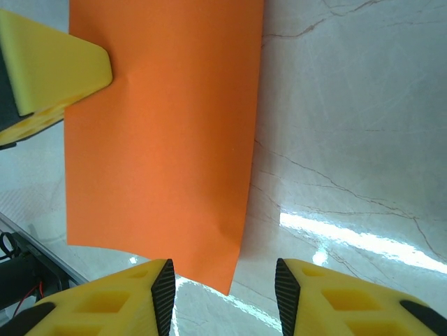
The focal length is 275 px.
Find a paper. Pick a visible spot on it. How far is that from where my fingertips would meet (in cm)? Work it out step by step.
Where the fingertips would meet: at (224, 272), depth: about 9.3 cm
Paper: at (161, 126), depth: about 12.7 cm
Ahead = object depth - fingertip depth = 12.7 - 9.3 = 3.4 cm
Right of the fingertips: about -2.9 cm
Down from the fingertips: about -5.4 cm
Distance = sqrt(ahead^2 + right^2 + down^2) = sqrt(3.4^2 + (-2.9)^2 + (-5.4)^2) = 7.0 cm
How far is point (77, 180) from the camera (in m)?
0.140
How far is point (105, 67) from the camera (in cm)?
11.8
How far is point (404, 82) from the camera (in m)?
0.101
